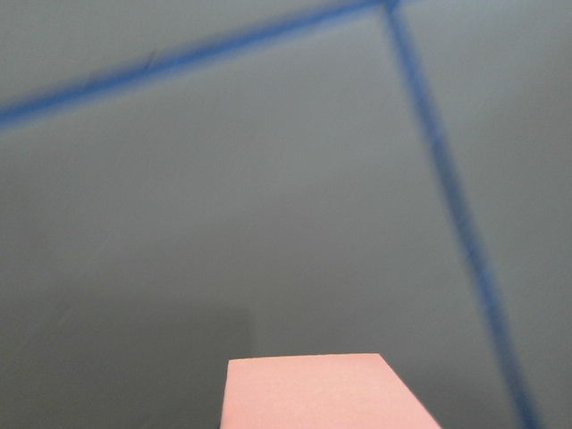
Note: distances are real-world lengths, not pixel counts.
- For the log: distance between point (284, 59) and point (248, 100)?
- The distance is about 0.032 m.
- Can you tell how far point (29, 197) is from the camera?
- Estimated at 0.211 m.
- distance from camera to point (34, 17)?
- It's about 0.216 m away.
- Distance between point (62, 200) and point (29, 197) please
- About 0.016 m apart.
